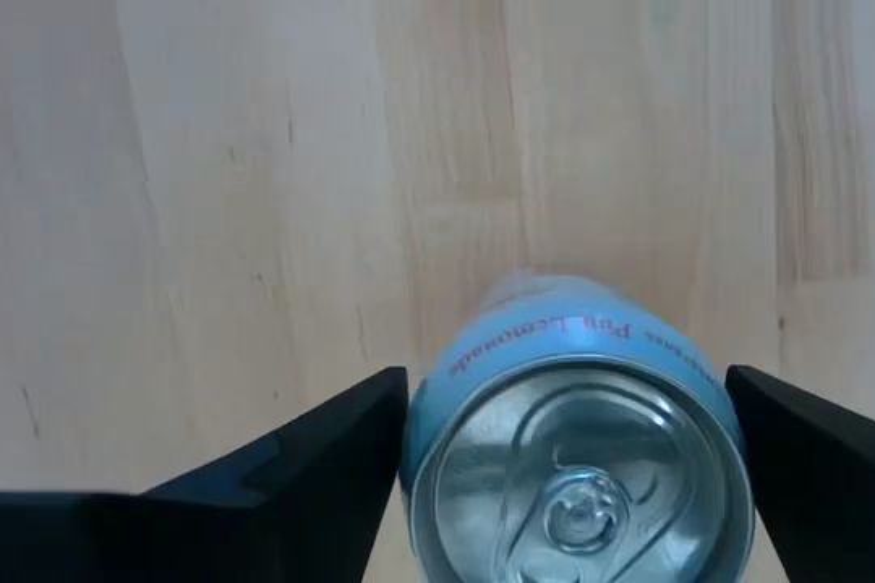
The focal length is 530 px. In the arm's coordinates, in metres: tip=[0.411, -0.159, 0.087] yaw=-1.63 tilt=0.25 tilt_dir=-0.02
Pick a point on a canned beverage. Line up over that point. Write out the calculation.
Canned beverage: at (576, 485)
Going straight down, the gripper lands at: (558, 388)
Gap right in the image ≈ 0.001 m
Gap up in the image ≈ -0.010 m
Image right, in the arm's axes = (cos(yaw), sin(yaw)) = (cos(-1.63), sin(-1.63)) = (-0.059, -0.998)
Image up, in the arm's axes = (-sin(yaw), cos(yaw)) = (0.998, -0.059)
Move = gap right * image right + gap up * image up = 0.001 * (-0.059, -0.998) + (-0.010) * (0.998, -0.059) = (-0.010, 0.000) m
Goal = tip + move = (0.411, -0.159) + (-0.010, 0.000) = (0.401, -0.159) m
Length of the move = sqrt((-0.010)^2 + 0.000^2) = 0.010 m
Lined up to begin with (within 0.02 m)? 0.010 < 0.02, so yes
